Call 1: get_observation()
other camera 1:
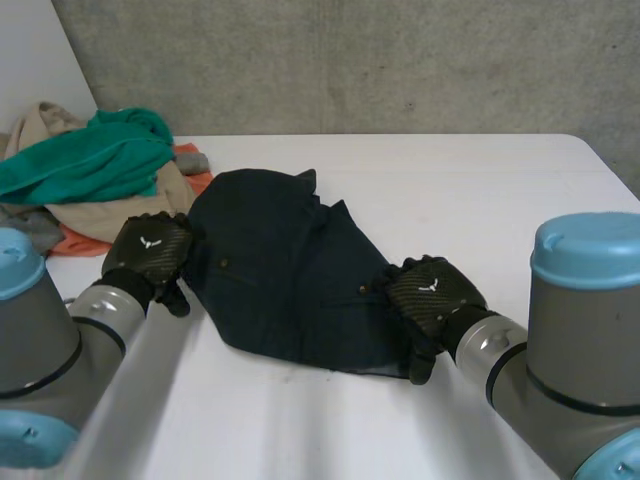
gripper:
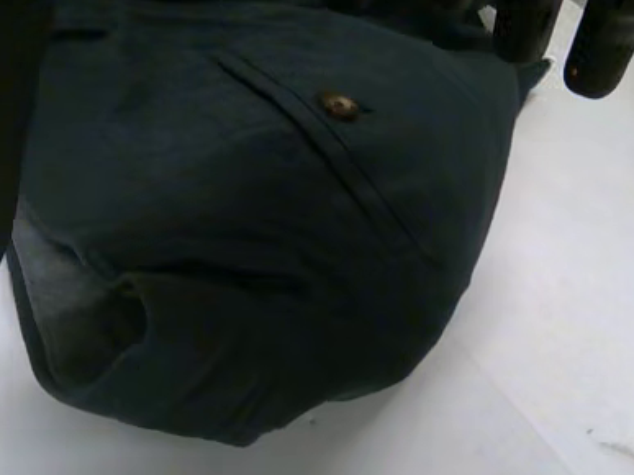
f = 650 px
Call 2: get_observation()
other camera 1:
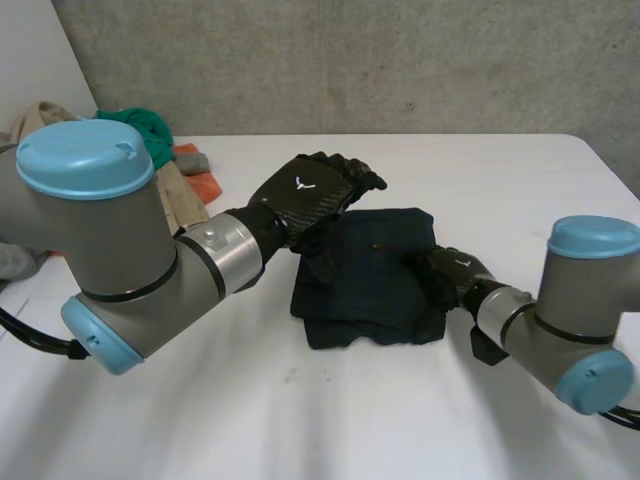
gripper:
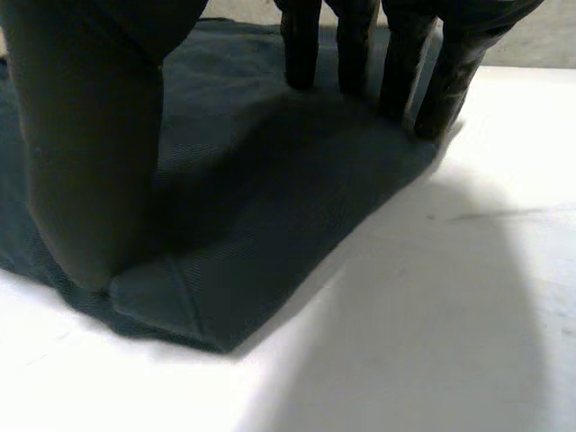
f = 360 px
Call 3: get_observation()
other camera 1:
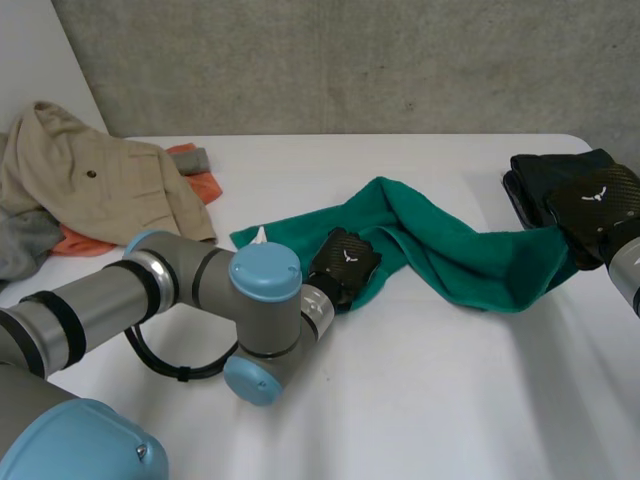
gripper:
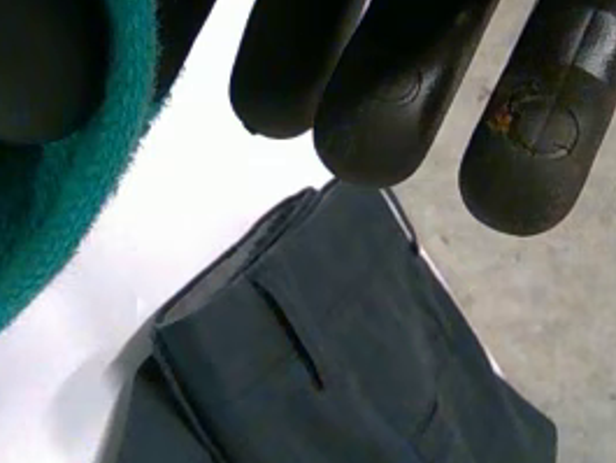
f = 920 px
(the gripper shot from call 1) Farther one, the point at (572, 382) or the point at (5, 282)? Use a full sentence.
Between the point at (572, 382) and the point at (5, 282), the greater distance from the camera belongs to the point at (572, 382).
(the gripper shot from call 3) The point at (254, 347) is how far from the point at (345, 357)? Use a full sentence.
The distance of the point at (345, 357) from the point at (254, 347) is about 5 cm.
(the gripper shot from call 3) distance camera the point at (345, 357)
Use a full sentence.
The distance between the lens and the point at (345, 357) is 37 cm.
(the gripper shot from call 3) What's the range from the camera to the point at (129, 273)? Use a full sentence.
The point at (129, 273) appears at a camera distance of 39 cm.
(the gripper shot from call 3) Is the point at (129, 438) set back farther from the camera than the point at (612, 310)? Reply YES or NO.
NO
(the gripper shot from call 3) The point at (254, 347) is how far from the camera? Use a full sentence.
The distance from the camera to the point at (254, 347) comes out to 33 cm.
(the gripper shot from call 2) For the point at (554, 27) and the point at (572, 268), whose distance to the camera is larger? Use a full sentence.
From the camera's viewpoint, the farther of the point at (554, 27) and the point at (572, 268) is the point at (554, 27).
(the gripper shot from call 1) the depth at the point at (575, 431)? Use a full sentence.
The z-distance from the camera to the point at (575, 431) is 24 cm.
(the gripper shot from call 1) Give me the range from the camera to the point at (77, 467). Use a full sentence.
The point at (77, 467) appears at a camera distance of 16 cm.
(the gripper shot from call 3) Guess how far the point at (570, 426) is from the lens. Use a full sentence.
Looking through the camera, the point at (570, 426) is about 75 cm away.
